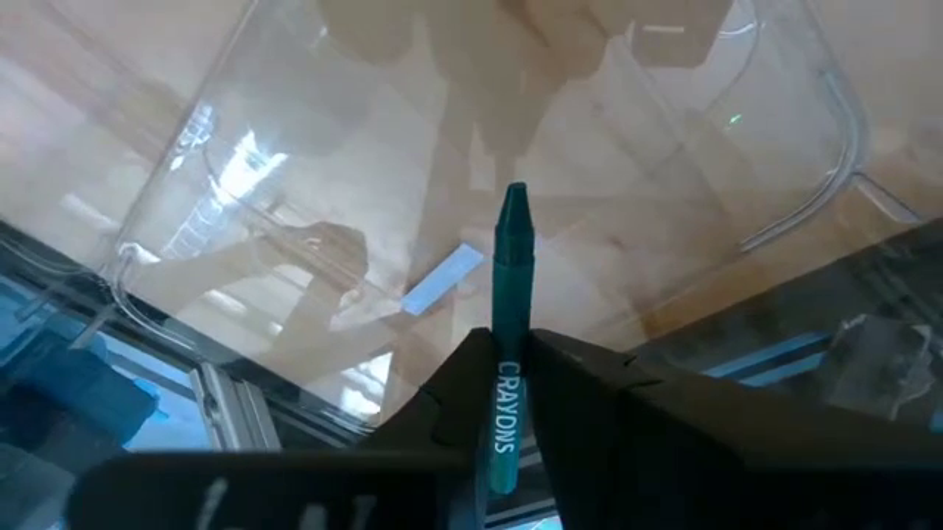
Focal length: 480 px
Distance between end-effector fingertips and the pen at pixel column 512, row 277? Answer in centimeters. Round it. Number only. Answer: 2
